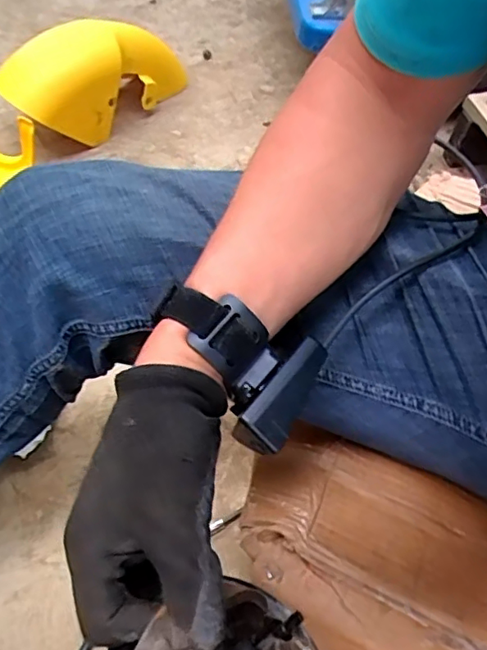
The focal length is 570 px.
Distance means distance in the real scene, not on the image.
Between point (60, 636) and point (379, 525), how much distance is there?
1.126 feet

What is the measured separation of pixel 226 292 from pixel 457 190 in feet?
1.241

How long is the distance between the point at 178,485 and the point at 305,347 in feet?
0.373

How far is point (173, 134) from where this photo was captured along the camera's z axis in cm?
95.2

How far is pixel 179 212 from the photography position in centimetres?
37.1

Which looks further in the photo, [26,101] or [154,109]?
[154,109]

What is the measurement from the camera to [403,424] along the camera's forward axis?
387 mm

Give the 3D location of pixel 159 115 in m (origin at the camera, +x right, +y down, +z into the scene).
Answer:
(-0.144, -0.358, 0.981)

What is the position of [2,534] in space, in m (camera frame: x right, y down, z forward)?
(-0.253, 0.220, 0.590)

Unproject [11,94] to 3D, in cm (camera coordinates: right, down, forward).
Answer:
(-34.3, -34.0, 84.6)

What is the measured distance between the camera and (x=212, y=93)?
1.038 metres

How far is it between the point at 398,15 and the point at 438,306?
0.165m

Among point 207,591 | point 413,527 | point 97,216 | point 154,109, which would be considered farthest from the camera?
point 154,109

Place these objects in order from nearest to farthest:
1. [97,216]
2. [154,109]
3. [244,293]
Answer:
[244,293] → [97,216] → [154,109]

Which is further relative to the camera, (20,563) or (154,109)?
(154,109)

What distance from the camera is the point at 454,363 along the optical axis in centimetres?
35.7

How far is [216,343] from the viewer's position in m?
0.292

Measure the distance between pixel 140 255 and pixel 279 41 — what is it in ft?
3.137

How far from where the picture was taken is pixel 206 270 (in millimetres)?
305

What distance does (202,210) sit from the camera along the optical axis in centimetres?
37.5

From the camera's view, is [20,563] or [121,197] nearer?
[121,197]

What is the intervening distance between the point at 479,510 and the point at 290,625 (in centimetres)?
19.9

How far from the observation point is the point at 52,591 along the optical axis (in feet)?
1.839
